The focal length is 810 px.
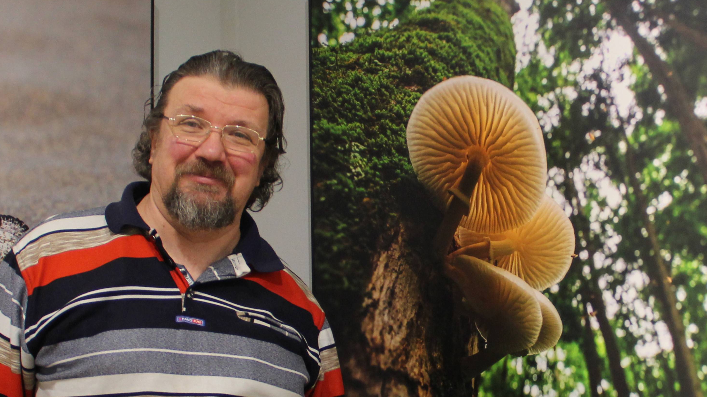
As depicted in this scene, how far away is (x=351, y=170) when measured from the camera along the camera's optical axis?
5.26 ft

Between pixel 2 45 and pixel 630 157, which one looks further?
pixel 2 45

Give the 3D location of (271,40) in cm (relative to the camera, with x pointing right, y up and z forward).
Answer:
(-18, 35, 186)

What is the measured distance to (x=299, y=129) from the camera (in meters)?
1.76

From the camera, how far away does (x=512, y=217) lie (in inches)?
53.6

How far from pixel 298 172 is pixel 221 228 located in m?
0.50

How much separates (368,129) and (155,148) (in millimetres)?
425

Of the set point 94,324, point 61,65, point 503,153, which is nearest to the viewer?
point 94,324

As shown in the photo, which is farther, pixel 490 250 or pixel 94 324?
pixel 490 250

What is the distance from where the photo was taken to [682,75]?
1189 mm

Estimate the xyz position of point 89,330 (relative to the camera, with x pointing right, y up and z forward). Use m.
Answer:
(-0.38, -0.19, 1.17)

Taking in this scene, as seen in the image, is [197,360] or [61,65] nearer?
[197,360]

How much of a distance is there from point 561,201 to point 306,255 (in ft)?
2.02

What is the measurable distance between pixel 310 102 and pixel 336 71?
0.30 ft

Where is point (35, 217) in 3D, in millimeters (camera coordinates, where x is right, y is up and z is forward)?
(-622, -39, 1620)

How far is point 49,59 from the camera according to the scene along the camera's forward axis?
1.67 m

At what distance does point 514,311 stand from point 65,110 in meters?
0.99

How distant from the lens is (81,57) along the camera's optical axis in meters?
1.72

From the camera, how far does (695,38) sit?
118cm

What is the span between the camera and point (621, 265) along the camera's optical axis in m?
1.23

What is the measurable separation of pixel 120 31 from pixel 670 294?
124cm

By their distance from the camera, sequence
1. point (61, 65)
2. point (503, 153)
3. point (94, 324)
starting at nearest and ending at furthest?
point (94, 324) < point (503, 153) < point (61, 65)

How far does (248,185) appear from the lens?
1.31 meters
